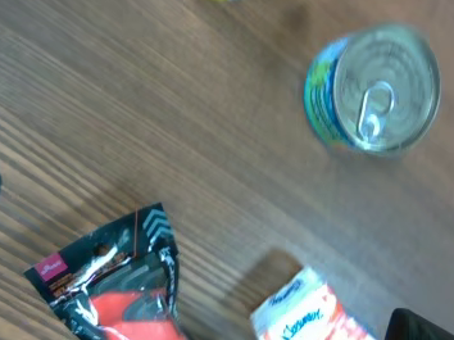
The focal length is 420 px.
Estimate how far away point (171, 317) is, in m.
0.235
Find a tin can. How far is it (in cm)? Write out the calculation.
Position in the image: (372, 81)
Edge pixels: (305, 89), (439, 89)
Apparent span = 439 − 305 = 134 px
Real span ≈ 8.0 cm
Depth = focal length × real span ÷ apparent span = 420 × 8.0 ÷ 134 = 25.1 cm
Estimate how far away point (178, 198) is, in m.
0.247
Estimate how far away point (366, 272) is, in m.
0.290
